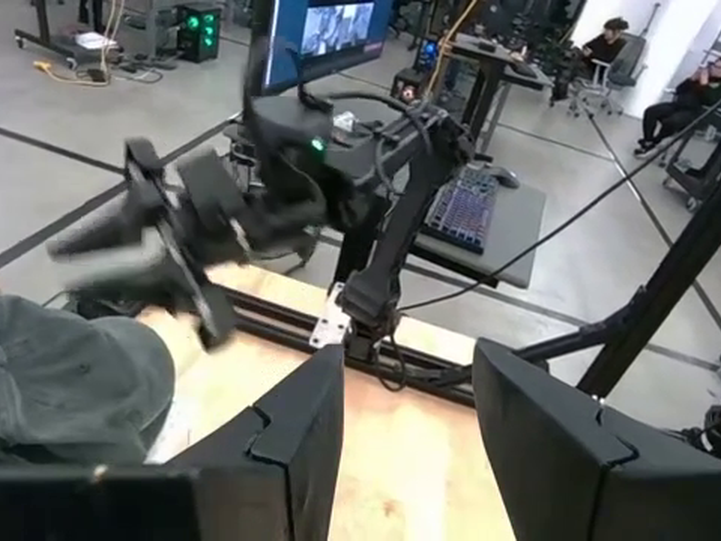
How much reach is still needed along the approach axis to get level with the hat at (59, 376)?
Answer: 10 inches
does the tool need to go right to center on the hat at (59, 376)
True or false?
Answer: false
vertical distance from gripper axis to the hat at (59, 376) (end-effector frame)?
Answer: 6 inches down
